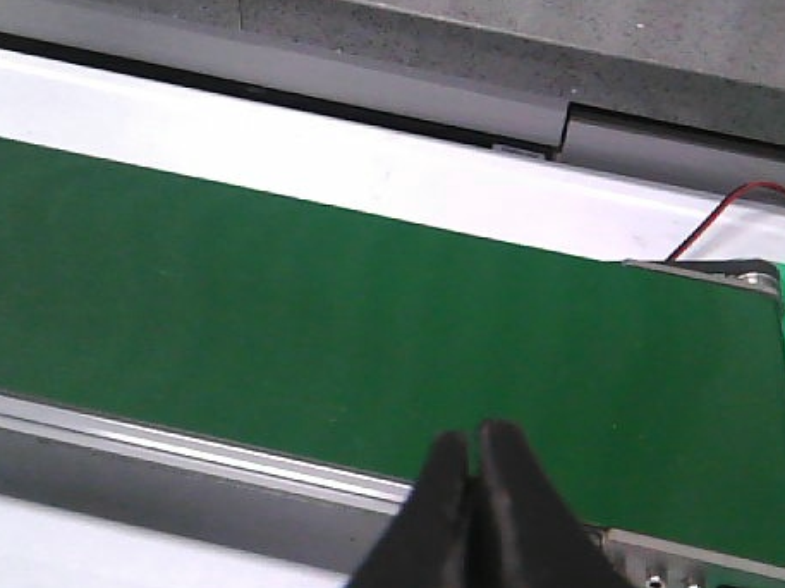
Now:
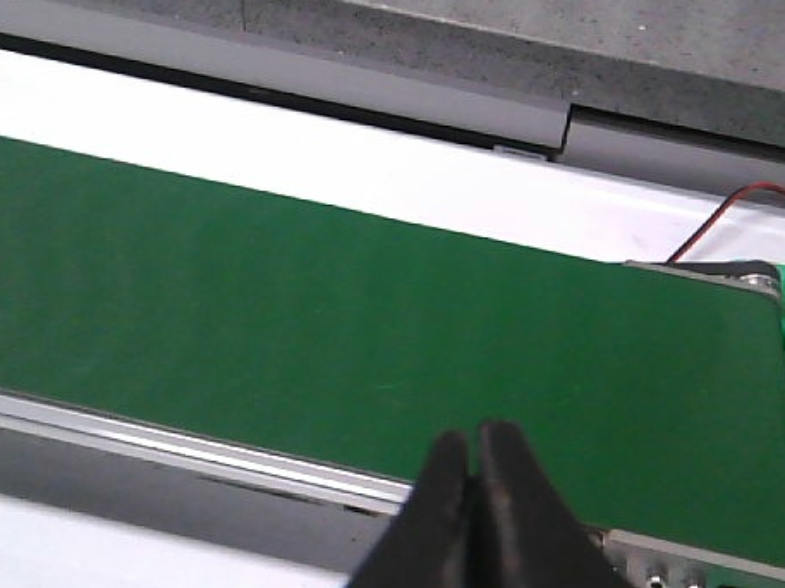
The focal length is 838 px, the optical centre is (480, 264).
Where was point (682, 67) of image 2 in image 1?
[681, 66]
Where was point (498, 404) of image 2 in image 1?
[497, 404]
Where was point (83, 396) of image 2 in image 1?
[80, 395]
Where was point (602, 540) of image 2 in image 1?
[601, 540]
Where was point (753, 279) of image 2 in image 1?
[752, 278]
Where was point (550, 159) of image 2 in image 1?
[549, 157]
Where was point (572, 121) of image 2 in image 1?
[571, 119]
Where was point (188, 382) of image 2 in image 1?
[185, 381]
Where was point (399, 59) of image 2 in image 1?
[397, 57]
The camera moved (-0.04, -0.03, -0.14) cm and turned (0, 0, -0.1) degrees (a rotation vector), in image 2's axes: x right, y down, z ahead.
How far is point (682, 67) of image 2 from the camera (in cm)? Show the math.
Match in image 1: (681, 66)
Lens distortion: small
With the camera's turn undone = (681, 66) rotated by (0, 0, 0.1) degrees = (681, 66)
Parallax in x = 681 - 682 = -1 px, too small to triangulate
Depth ≈ 51.7 cm
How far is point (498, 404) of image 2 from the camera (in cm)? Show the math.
Match in image 1: (497, 404)
Lens distortion: small
With the camera's turn undone = (497, 404) rotated by (0, 0, 0.1) degrees = (497, 404)
Parallax in x = 497 - 498 = -1 px, too small to triangulate
Depth ≈ 34.4 cm
